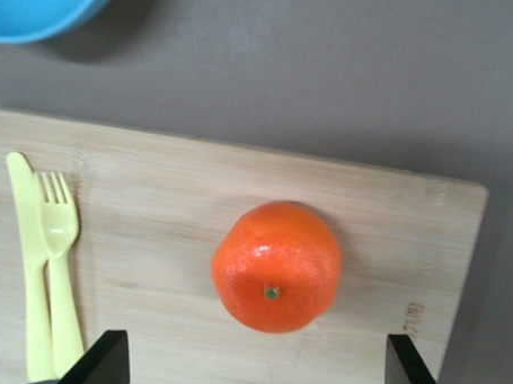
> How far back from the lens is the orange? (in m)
0.235 m or so.
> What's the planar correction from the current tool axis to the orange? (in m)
Move 0.006 m right and 0.015 m up.
